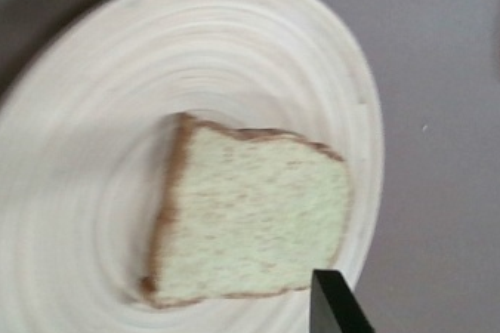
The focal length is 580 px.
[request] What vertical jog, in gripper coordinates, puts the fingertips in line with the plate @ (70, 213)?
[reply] 2.0 cm down
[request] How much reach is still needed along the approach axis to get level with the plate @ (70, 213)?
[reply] 14.7 cm
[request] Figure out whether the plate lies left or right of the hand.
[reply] Left
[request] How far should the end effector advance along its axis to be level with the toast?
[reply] 20.0 cm
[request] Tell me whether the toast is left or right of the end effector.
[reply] Right
